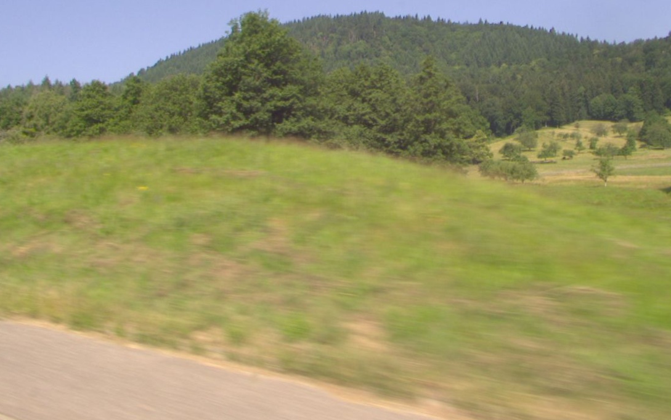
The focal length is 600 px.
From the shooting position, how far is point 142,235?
696cm

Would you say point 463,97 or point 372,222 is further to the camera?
point 463,97

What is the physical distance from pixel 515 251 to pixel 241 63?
153ft

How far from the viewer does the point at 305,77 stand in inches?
2067

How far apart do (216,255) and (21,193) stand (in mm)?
4970

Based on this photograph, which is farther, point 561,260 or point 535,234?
point 535,234

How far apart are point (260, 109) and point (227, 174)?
4064 cm

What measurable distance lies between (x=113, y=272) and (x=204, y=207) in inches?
66.0

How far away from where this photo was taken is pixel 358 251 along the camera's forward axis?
580 cm

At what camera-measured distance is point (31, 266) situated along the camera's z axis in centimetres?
667

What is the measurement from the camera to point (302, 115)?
168 feet

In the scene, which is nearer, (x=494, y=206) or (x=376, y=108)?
(x=494, y=206)

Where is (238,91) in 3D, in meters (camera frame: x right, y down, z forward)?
(-9.01, -10.49, 55.26)

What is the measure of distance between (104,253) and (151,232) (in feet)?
1.74

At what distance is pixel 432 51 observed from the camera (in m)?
58.3

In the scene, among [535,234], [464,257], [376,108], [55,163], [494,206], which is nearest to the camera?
[464,257]

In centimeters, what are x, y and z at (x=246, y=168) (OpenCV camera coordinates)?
(-142, -65, 972)

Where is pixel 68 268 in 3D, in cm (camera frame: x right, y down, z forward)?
(-275, 57, 633)

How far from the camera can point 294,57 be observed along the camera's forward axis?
51.6m

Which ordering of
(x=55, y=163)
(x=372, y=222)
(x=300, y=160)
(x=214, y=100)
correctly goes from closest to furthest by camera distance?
(x=372, y=222) < (x=300, y=160) < (x=55, y=163) < (x=214, y=100)

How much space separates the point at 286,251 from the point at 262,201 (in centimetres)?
150

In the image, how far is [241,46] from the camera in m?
49.9

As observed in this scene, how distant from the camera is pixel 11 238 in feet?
25.3
